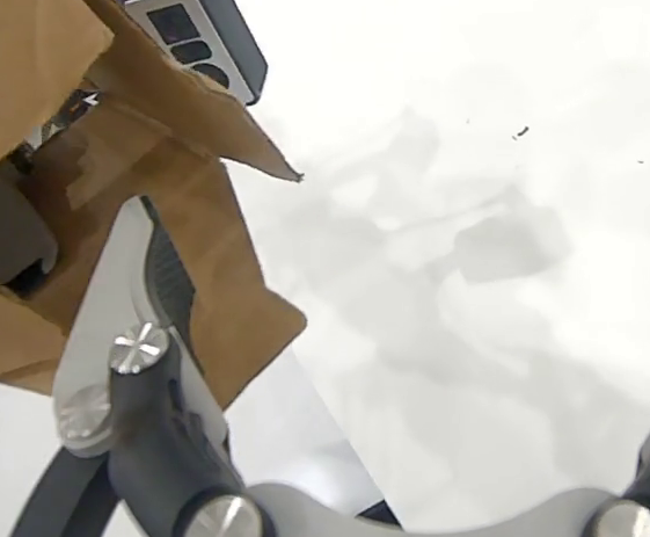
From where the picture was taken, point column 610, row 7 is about 30.6 centimeters away.
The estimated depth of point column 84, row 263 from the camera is 16.0 centimeters.
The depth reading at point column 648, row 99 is 27.8 centimeters.
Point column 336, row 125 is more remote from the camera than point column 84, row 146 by 26.9 centimeters.
